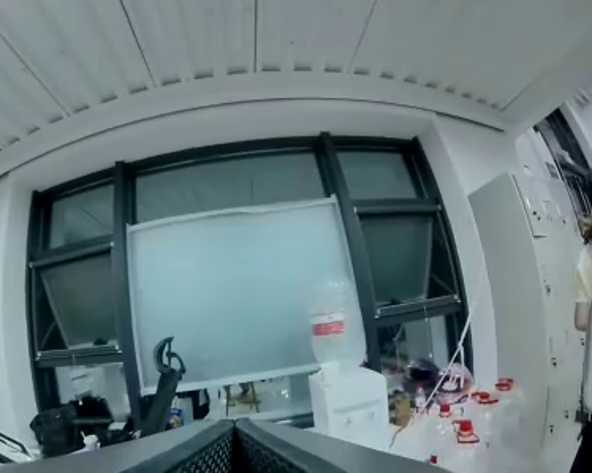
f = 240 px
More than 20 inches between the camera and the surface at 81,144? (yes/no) Yes
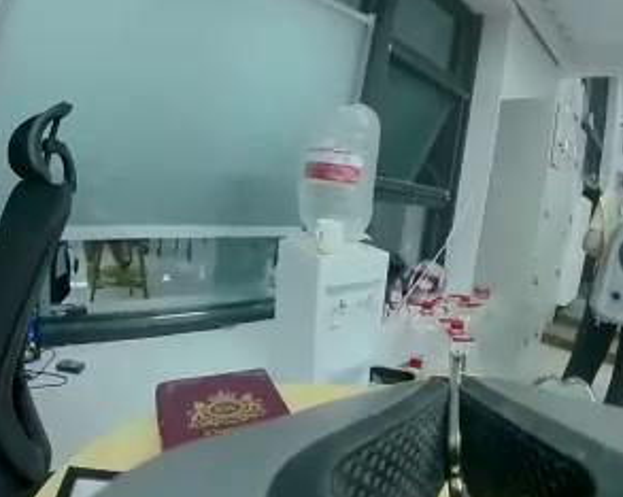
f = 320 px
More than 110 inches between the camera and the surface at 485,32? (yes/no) No
